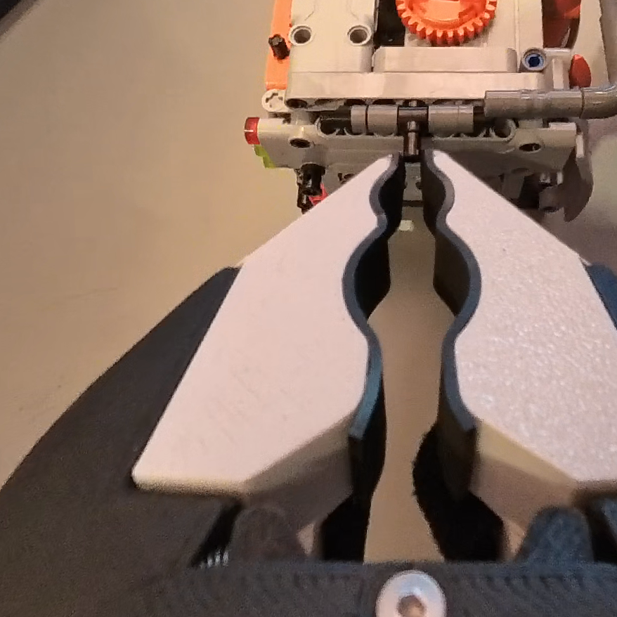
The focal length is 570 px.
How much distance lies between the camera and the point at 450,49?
0.14 m

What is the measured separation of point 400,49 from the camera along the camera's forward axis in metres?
0.14

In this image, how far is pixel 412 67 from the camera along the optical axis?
0.466 feet

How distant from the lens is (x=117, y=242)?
0.27 meters

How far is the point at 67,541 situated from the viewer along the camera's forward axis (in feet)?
0.22

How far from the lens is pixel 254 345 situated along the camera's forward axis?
85mm

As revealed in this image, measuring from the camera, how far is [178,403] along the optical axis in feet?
0.26
